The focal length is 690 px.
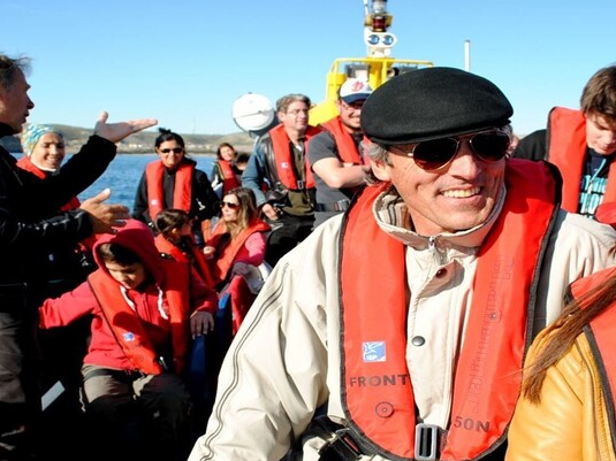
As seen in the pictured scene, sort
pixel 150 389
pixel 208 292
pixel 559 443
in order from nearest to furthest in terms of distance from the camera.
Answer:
pixel 559 443 < pixel 150 389 < pixel 208 292

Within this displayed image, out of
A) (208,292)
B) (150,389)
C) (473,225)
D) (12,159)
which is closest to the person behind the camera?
(473,225)

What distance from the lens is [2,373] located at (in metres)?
2.42

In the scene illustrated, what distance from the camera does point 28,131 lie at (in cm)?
500

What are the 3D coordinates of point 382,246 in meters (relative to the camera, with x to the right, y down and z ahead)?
(0.19, 0.04, 1.73)

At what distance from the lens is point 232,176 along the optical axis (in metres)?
9.45

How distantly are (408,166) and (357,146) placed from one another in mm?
2586

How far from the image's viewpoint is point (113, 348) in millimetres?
3464

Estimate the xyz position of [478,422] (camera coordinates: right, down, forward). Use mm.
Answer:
(388, 438, 1538)

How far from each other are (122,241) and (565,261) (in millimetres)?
2471

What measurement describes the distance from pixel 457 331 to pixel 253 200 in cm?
339

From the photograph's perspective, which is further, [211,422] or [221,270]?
[221,270]

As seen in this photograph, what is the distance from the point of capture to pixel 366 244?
175 centimetres

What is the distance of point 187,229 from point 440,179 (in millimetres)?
3005

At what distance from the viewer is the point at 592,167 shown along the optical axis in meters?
3.00

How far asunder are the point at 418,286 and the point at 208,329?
85.0 inches

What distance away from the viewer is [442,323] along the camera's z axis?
5.42 ft

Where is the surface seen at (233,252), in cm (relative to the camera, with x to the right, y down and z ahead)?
(-53, 16, 489)

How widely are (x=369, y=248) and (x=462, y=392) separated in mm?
421

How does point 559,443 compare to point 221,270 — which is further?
point 221,270

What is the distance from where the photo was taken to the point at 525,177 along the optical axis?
69.4 inches

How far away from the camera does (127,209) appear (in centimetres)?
283
